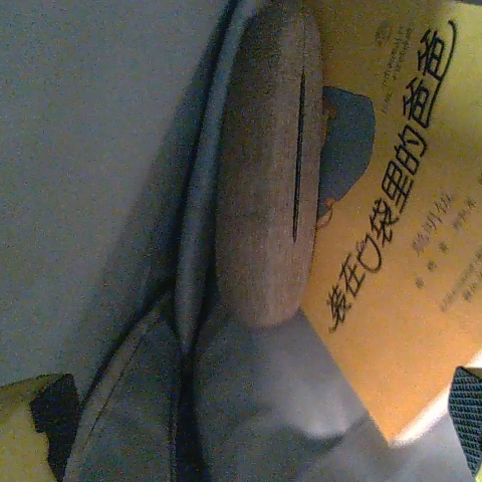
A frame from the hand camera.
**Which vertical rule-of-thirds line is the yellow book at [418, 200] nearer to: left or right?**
Right

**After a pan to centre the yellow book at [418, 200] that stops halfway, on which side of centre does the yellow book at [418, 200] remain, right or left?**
Right

